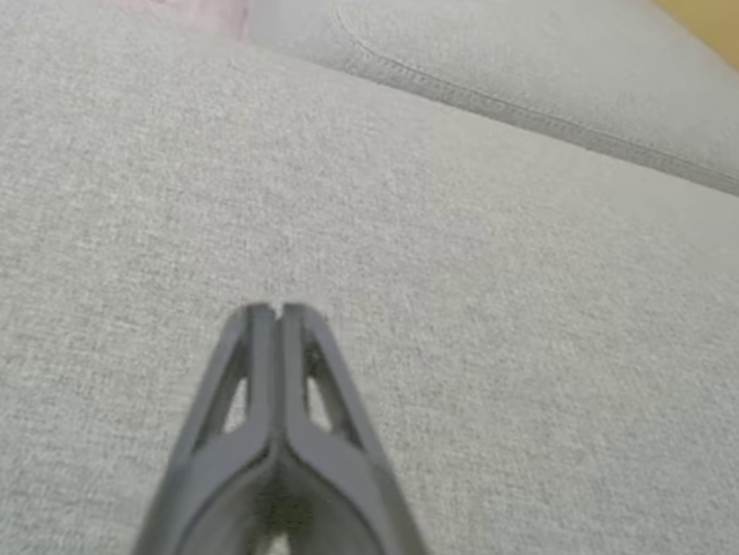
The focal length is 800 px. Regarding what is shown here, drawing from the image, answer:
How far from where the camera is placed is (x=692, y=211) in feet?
1.39

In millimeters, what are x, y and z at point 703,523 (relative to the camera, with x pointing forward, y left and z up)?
(228, -90, -67)

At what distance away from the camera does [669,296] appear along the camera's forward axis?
324 mm

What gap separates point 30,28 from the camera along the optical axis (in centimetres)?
32.0

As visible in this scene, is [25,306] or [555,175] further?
[555,175]

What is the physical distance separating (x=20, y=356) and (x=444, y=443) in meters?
0.11

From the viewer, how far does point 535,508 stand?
208 millimetres

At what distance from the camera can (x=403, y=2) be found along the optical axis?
0.68 meters

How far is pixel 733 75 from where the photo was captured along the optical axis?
912mm

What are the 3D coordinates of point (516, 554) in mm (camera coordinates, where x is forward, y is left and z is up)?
(195, -34, -66)

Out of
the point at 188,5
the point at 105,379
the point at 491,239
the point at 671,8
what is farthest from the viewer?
the point at 188,5

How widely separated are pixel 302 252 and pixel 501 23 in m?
0.51

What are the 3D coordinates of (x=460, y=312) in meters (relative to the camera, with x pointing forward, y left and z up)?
(0.259, -0.028, -0.011)

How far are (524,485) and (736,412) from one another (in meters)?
0.10

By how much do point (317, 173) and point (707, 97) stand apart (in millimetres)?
583

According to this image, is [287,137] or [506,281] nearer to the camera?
[506,281]

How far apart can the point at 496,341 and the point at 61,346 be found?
0.436 ft

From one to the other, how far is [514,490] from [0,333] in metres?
0.13

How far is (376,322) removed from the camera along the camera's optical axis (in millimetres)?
240

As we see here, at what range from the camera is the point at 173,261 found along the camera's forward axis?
0.740 ft

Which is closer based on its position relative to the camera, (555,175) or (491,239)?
(491,239)

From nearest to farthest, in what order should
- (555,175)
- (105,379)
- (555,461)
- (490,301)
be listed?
(105,379) < (555,461) < (490,301) < (555,175)

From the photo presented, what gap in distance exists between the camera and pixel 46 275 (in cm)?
20.3
